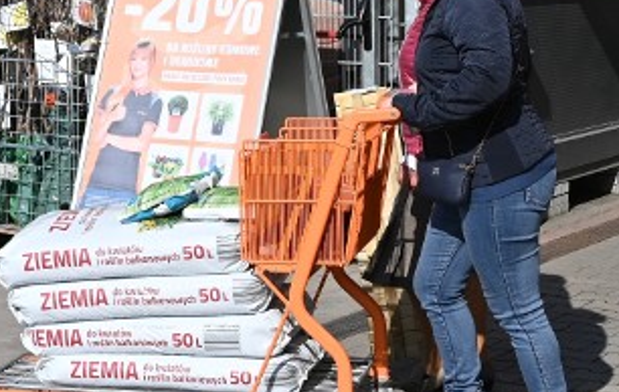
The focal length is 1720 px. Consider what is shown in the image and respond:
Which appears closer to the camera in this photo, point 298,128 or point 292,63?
point 298,128

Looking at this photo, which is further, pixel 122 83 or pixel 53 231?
pixel 122 83

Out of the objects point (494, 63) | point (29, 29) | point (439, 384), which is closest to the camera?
point (494, 63)

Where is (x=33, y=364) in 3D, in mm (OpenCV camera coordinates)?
(-953, 583, 6075)

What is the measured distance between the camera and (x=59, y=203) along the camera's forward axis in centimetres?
867

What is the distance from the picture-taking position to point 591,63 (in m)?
10.2

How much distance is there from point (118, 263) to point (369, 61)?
328 cm

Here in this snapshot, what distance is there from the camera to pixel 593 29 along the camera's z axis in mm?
10164

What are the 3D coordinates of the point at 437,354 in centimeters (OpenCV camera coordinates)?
(48, 60, 648)

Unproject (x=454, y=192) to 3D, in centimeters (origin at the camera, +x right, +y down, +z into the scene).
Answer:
(45, -1, 537)

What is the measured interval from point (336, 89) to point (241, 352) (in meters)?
3.35

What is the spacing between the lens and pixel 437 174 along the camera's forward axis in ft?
17.8

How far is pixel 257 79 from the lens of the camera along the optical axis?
677 centimetres

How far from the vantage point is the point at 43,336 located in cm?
585

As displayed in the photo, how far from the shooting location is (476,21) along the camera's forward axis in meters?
5.24

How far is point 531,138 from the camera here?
537 cm

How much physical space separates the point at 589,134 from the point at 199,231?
5016mm

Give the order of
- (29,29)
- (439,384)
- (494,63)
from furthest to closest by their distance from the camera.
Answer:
(29,29)
(439,384)
(494,63)

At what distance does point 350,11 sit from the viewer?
886 centimetres

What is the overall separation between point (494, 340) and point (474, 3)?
7.77 ft

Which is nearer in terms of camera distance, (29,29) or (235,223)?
(235,223)

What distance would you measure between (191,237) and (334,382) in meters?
0.69

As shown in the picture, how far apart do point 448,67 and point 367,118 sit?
298 mm
